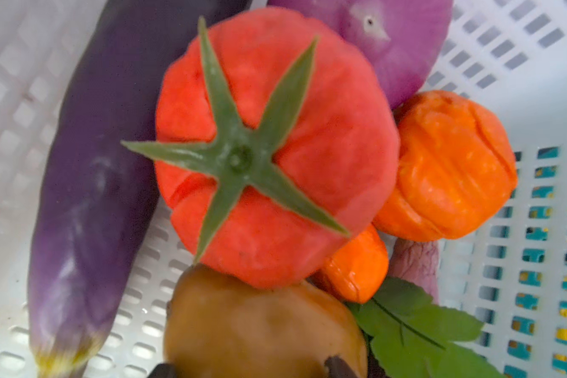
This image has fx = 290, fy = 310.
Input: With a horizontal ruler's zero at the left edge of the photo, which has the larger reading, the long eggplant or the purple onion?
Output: The purple onion.
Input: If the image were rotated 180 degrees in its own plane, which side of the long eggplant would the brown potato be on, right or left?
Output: Left.
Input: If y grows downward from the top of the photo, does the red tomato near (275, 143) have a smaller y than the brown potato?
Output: Yes.
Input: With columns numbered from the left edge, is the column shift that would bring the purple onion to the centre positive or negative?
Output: Negative.
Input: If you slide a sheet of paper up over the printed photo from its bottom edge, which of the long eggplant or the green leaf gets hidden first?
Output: The green leaf.
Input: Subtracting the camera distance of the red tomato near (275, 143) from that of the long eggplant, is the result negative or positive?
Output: Positive.
